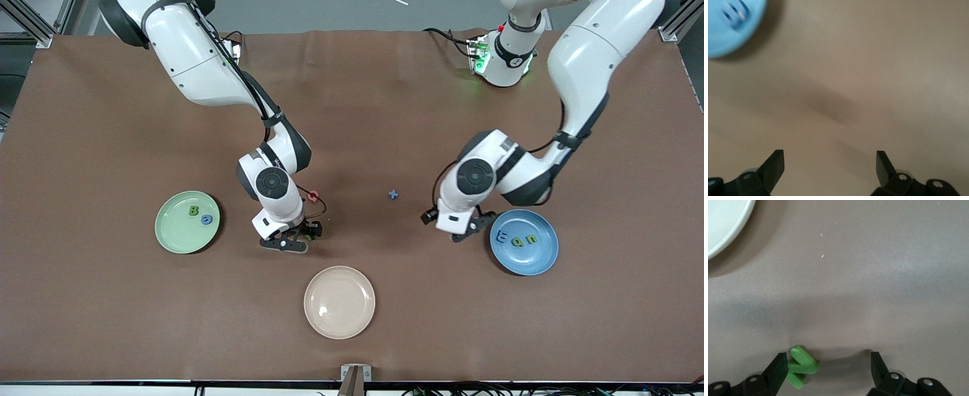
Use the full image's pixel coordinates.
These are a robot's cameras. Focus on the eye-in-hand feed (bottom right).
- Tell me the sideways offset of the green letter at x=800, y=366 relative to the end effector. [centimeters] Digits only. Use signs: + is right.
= -2.7
